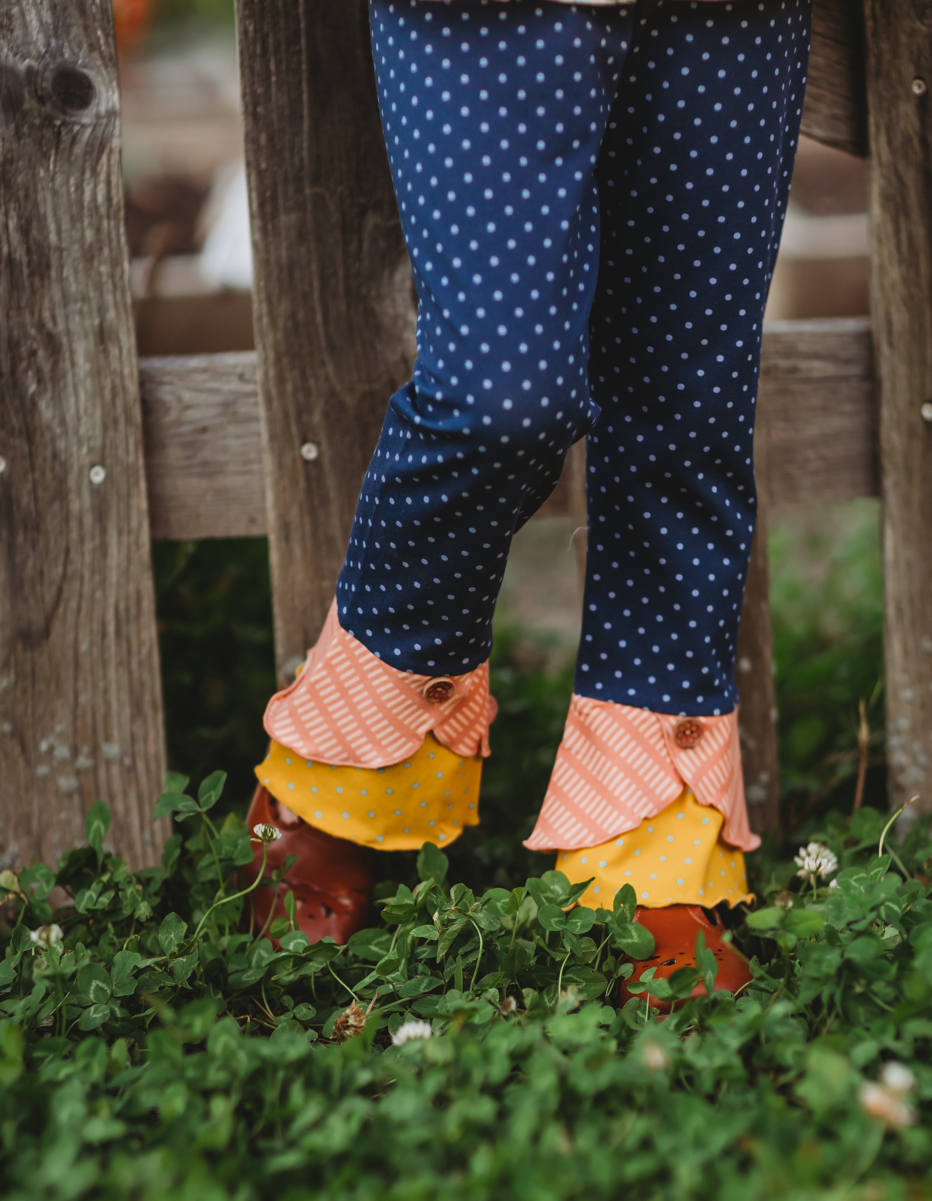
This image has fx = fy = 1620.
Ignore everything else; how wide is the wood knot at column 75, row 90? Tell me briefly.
The width across the wood knot at column 75, row 90 works out to 33mm.
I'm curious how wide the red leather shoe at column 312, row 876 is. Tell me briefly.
The estimated width of the red leather shoe at column 312, row 876 is 65mm.
